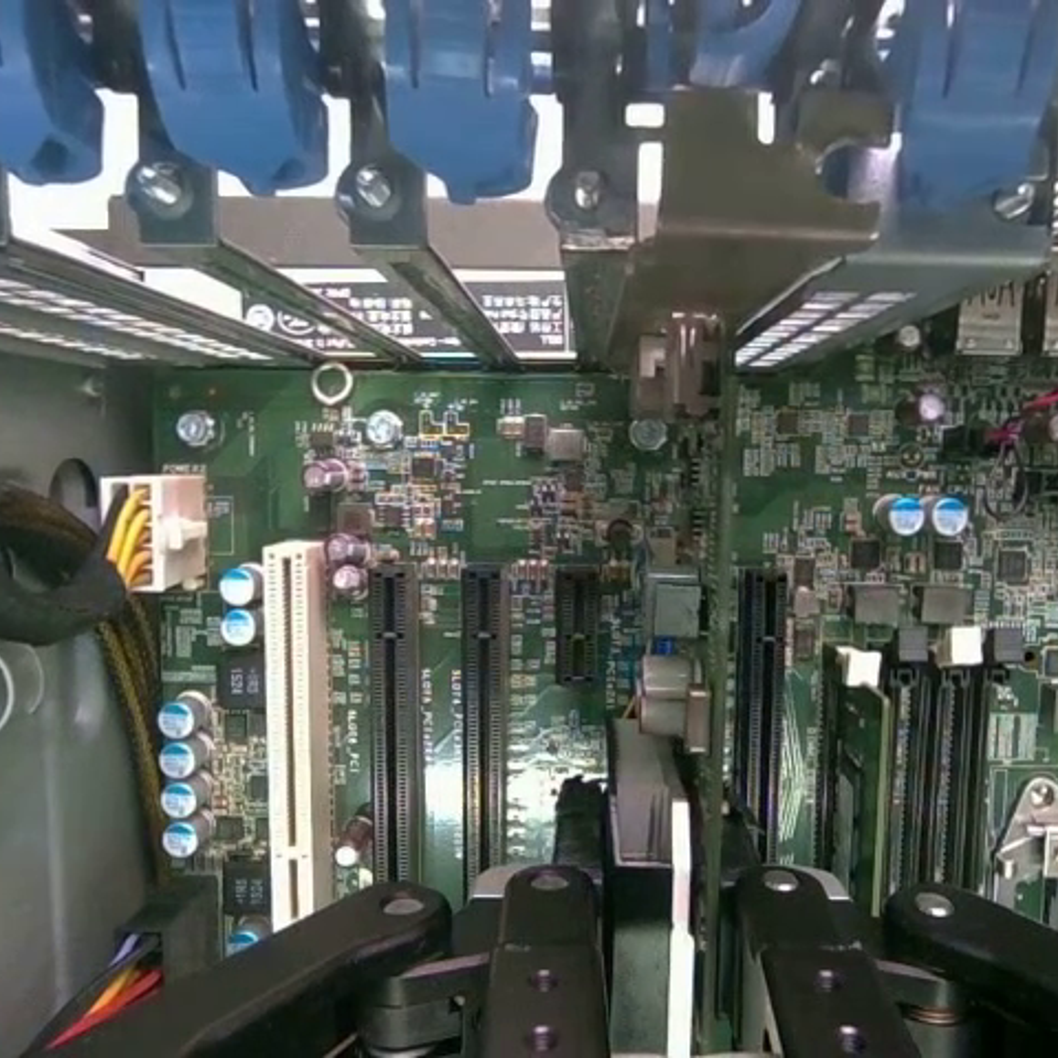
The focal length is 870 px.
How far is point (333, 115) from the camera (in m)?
0.078
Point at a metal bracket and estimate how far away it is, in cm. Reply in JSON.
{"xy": [746, 210], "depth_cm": 8.0}
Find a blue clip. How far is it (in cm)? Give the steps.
Position in the image: (228, 89)
Edge pixels: (157, 106), (315, 77)
Apparent size = sqrt((315 - 157)^2 + (106 - 77)^2) = 161 px
Real size: about 1.3 cm
Distance = focal length * real size / apparent size = 870 * 1.3 / 161 = 7.0 cm
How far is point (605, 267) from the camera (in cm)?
9.5
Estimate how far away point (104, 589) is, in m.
0.154
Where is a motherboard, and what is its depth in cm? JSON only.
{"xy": [514, 472], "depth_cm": 19.4}
